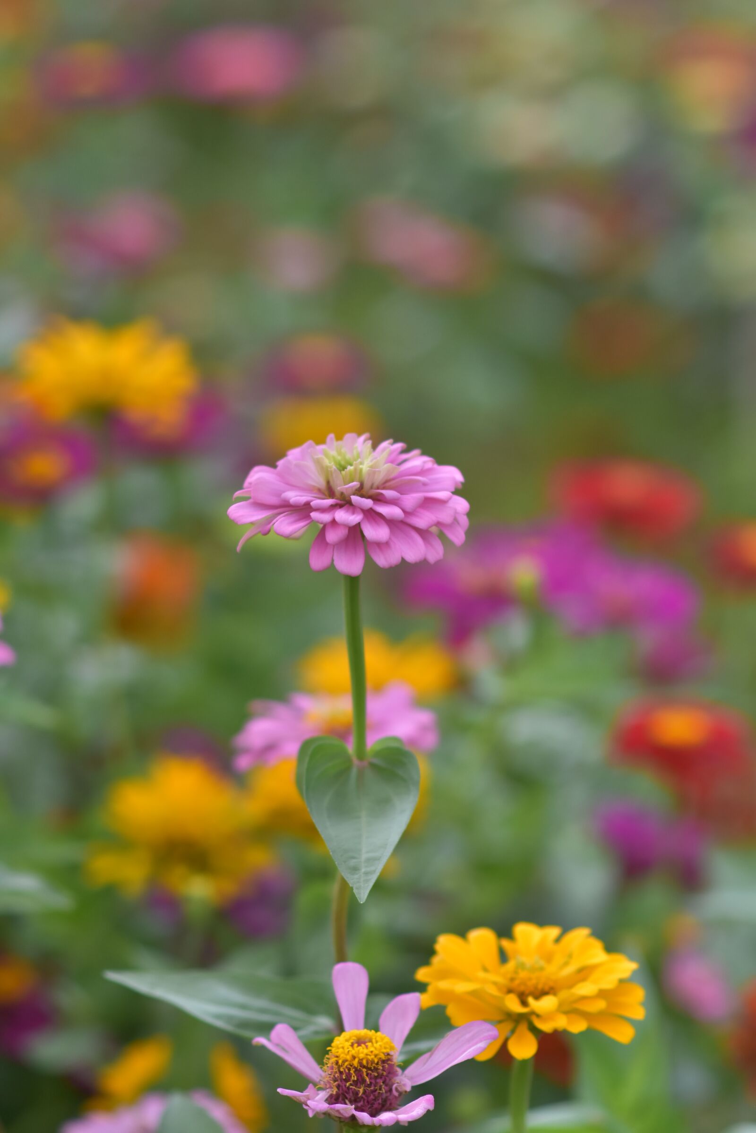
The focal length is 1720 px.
How long is the pink flower with yellow center at (x=372, y=1058), as best you can tell (mm)? No need to be exact.
~61 millimeters
How long is the yellow zinnia flower at (x=532, y=986), as best you can tell (mm)? No need to be exact.
~62 millimeters
